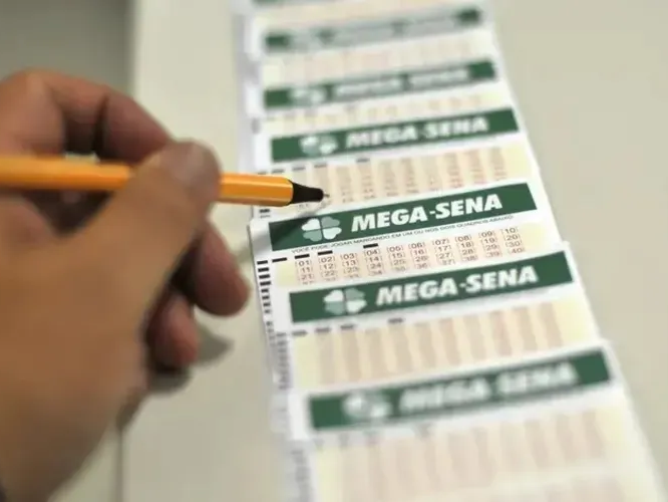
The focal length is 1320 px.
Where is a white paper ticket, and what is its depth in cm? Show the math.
Position in the image: (432, 341)
Edge pixels: (276, 368), (592, 317)
Size in the image = sqrt((592 - 276)^2 + (368 - 317)^2) = 320 px
Real size: about 9.0 cm
Distance from the camera = focal length * real size / size in the image = 1320 * 9.0 / 320 = 37.1 cm
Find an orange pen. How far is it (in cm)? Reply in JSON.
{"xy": [60, 174], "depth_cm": 34.7}
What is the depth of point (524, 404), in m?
0.358
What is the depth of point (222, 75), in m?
0.456
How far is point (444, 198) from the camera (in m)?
0.406
